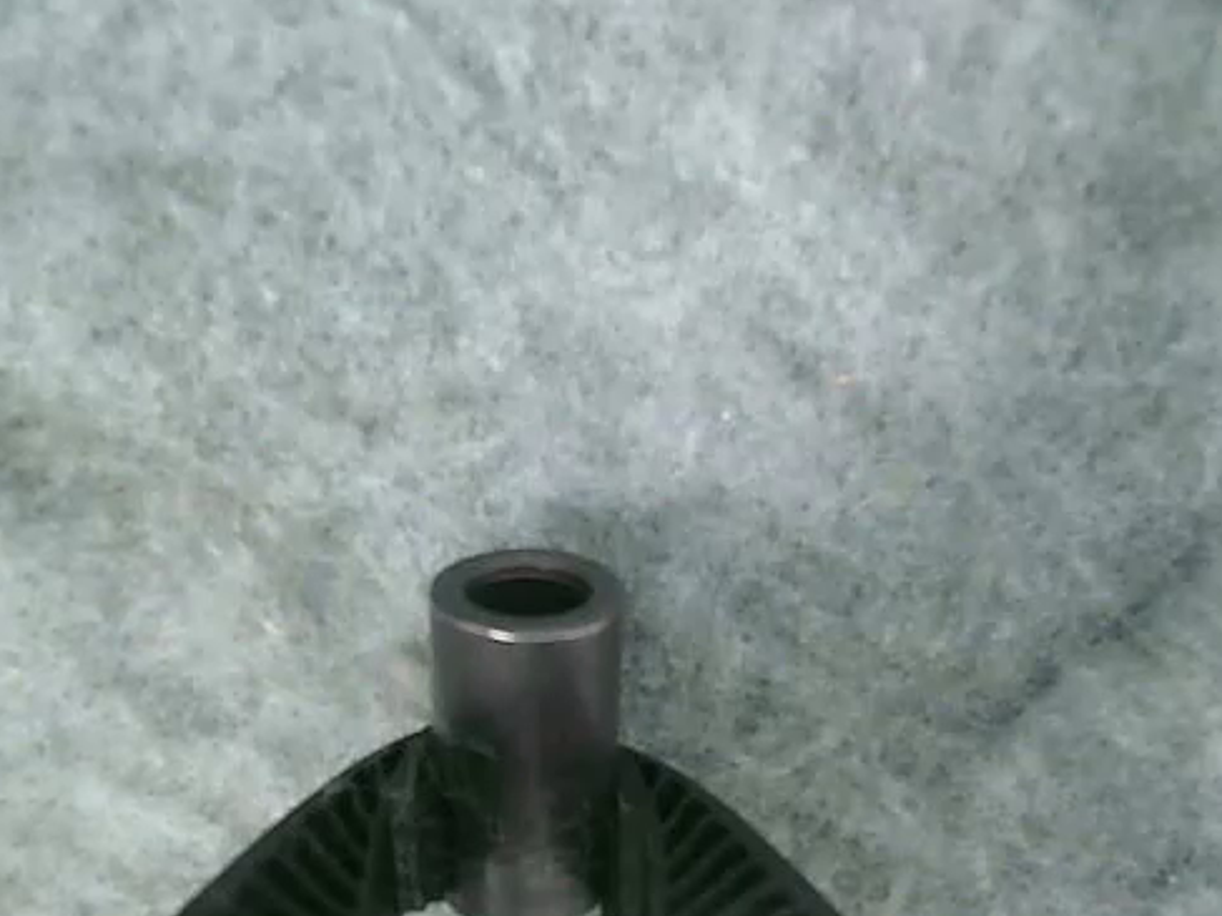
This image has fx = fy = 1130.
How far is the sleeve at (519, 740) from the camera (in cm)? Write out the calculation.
Actual size ≈ 1.7 cm
Edges: (447, 740), (618, 740)
Apparent size = 618 - 447 = 171 px
Distance from the camera = focal length × actual size / apparent size = 1130 × 1.7 / 171 = 11.2 cm
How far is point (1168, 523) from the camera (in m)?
0.130
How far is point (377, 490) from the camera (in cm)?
12.3
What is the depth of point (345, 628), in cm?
12.5
